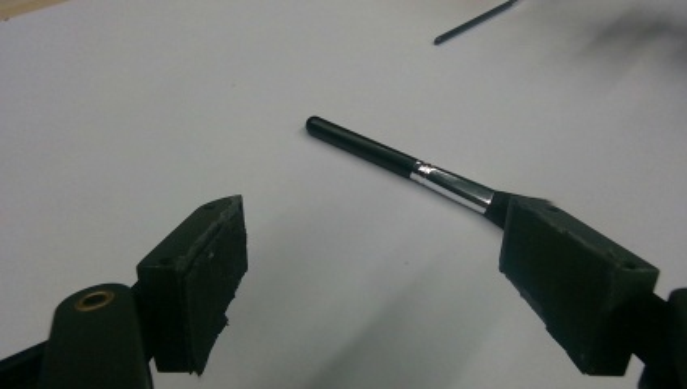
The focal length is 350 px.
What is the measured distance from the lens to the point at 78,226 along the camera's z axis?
18.3cm

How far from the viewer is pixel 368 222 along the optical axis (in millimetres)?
192

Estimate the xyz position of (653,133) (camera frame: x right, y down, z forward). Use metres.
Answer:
(0.218, -0.043, 0.245)

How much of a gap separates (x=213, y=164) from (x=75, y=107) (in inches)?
4.46

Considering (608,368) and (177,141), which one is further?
(177,141)

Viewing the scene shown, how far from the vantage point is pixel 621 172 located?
22.2 centimetres

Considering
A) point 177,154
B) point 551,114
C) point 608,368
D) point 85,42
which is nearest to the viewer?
point 608,368

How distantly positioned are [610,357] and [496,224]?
133 millimetres

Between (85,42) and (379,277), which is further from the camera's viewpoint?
(85,42)

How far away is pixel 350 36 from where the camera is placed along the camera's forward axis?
0.983ft

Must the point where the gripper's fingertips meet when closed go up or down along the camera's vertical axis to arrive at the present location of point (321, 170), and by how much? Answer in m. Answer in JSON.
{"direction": "up", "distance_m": 0.022}

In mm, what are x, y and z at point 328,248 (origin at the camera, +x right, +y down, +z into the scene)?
(-8, 28, 182)

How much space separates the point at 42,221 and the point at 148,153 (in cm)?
6.3

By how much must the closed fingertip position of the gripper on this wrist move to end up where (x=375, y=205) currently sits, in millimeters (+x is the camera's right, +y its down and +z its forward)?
(8, -2, 86)

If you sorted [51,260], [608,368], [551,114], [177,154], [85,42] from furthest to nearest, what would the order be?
[85,42] → [551,114] → [177,154] → [51,260] → [608,368]

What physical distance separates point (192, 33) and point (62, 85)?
0.103 metres

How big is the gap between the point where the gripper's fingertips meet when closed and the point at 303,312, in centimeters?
7.3

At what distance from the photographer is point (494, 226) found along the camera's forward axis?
7.66 inches

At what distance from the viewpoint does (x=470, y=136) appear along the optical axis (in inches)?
9.25

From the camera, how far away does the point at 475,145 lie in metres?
0.231

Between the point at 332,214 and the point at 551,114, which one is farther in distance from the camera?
the point at 551,114

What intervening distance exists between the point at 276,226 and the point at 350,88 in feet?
0.412

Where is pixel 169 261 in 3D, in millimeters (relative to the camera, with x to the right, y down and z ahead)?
(-32, 12, 65)

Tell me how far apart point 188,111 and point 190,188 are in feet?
0.224

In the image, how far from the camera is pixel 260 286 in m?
0.168

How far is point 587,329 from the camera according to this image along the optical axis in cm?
6.8

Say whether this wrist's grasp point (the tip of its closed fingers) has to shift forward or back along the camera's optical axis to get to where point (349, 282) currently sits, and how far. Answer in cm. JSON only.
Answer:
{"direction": "forward", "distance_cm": 5.8}
